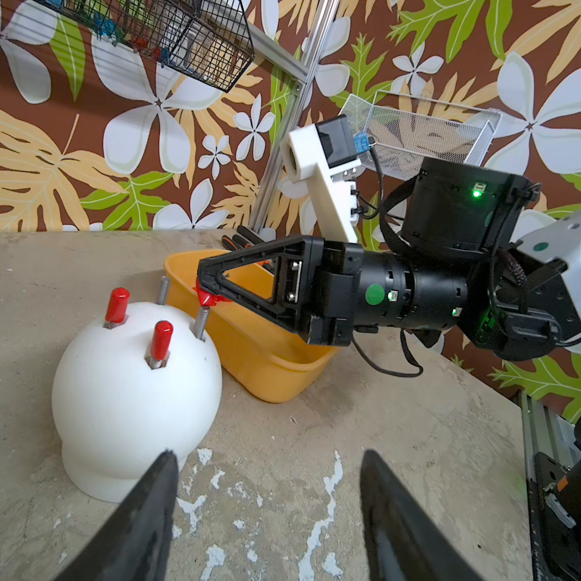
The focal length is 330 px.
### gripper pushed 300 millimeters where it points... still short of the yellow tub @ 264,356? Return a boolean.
false

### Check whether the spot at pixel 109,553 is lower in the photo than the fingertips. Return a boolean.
true

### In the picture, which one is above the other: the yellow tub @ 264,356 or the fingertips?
the yellow tub @ 264,356

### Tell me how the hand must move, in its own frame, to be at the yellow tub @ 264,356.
8 millimeters left, then 123 millimeters down, then 205 millimeters forward

